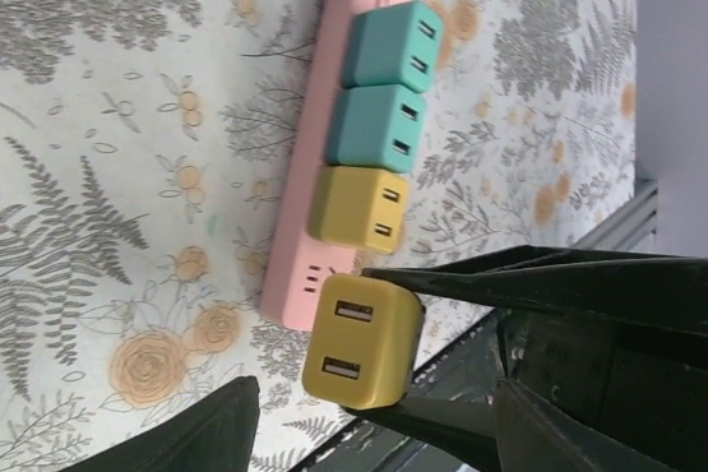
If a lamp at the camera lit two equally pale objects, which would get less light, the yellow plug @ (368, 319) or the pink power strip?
the pink power strip
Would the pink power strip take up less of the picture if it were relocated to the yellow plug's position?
no
